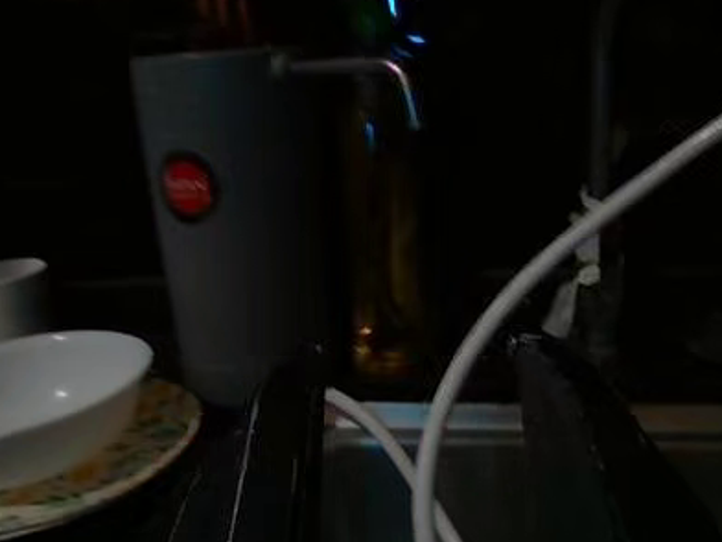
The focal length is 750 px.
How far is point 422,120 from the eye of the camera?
15.74 inches

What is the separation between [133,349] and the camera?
484 millimetres

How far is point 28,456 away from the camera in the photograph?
40.4cm

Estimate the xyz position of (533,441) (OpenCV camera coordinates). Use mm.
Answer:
(23, 23, 99)

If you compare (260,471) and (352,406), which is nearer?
(260,471)

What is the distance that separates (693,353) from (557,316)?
0.106 m

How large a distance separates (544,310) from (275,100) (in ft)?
0.917

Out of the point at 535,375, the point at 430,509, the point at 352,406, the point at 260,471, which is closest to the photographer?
the point at 260,471

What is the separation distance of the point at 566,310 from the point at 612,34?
19.2 cm

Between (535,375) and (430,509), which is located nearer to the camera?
(535,375)

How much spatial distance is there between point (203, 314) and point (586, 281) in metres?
0.265

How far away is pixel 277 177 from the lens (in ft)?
1.584

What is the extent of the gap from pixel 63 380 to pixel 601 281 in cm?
37.3

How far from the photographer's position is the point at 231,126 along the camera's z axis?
46.4cm

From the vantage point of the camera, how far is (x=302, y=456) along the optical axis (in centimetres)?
7.9

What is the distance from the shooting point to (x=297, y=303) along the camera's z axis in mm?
514

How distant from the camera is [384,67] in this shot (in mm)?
405

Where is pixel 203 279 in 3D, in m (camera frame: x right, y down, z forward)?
(-0.107, 0.005, 0.497)

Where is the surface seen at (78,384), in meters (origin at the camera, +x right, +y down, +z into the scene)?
(-0.192, 0.076, 0.498)

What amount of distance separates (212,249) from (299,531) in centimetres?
43.0

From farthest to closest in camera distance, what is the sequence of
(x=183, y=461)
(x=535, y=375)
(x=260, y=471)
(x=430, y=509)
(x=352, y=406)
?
(x=352, y=406)
(x=183, y=461)
(x=430, y=509)
(x=535, y=375)
(x=260, y=471)

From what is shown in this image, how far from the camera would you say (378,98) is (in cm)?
51.0

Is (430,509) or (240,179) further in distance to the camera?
(240,179)
